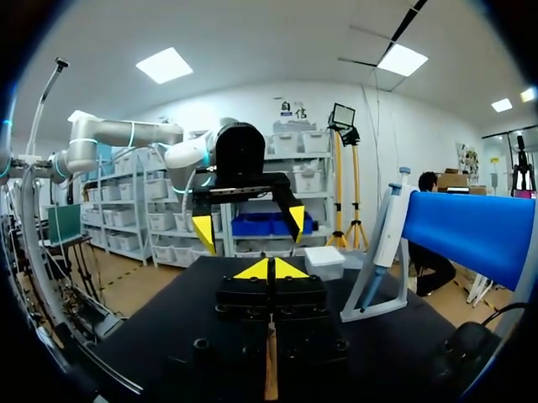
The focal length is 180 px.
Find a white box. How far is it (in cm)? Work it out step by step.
Position in the image: (316, 140)
Edge pixels: (303, 141), (329, 141)
Size in the image = 329 - 303 = 26 px
Actual size ~ 27.4 cm
Depth = focal length * actual size / size in the image = 180 * 27.4 / 26 = 189.7 cm
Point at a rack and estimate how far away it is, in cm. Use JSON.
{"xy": [139, 251], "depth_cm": 214.2}
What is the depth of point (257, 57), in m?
1.675
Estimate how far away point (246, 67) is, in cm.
187.1
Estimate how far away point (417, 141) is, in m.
2.193
